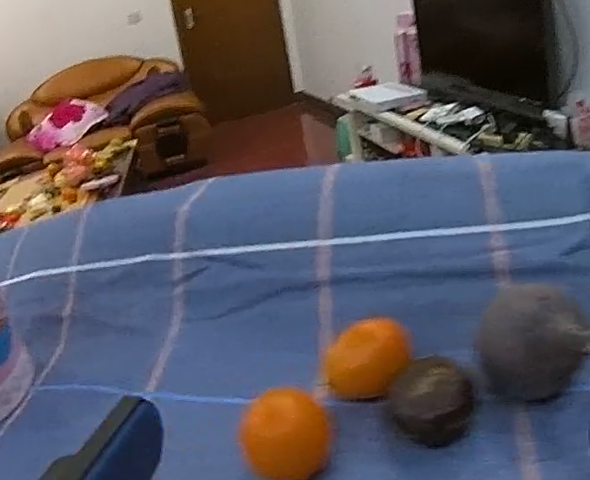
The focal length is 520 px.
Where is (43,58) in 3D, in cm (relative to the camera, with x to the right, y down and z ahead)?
(-205.6, -142.9, 362.0)

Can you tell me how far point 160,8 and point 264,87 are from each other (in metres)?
1.132

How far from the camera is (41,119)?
130.06 inches

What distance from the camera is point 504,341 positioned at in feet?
0.612

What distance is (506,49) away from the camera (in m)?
1.457

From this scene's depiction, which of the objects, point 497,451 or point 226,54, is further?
point 226,54

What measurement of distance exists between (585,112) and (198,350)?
140.8cm

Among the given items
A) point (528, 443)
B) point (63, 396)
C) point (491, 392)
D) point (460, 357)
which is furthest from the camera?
point (63, 396)

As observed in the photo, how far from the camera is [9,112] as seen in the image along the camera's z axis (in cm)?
366.5

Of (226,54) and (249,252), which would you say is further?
(226,54)

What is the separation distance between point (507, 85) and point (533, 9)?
0.979 feet

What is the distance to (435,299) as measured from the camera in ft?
0.806

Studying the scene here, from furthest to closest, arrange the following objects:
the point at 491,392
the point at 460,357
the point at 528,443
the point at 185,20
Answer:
the point at 185,20
the point at 460,357
the point at 491,392
the point at 528,443

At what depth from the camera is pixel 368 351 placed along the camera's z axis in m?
0.216

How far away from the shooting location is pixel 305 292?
10.64 inches

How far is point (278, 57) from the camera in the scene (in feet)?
13.864

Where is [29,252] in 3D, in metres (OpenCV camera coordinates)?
(-0.210, 0.008, 0.370)

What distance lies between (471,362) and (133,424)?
172 mm

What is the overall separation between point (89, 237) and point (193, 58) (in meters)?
4.018

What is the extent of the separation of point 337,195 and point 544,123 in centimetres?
128.0

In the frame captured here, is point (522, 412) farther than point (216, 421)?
No

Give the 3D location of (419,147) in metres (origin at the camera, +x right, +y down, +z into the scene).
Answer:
(0.425, -0.323, 1.740)

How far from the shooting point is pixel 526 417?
19.0cm
